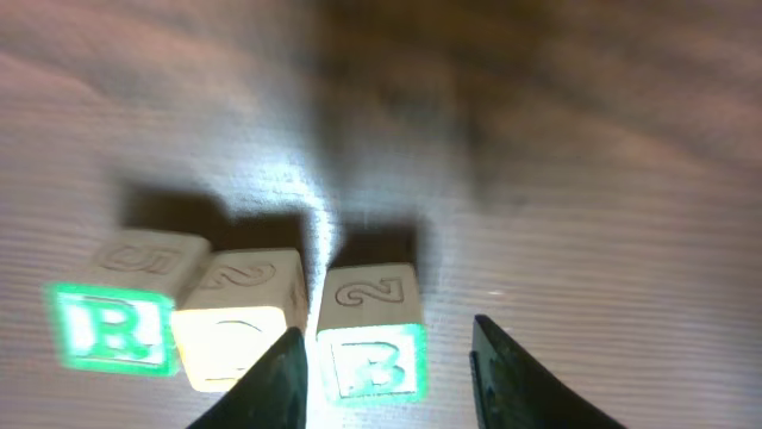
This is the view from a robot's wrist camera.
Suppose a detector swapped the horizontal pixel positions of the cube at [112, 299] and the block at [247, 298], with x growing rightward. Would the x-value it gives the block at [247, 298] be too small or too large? too small
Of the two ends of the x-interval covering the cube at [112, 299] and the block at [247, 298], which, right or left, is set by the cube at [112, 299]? left
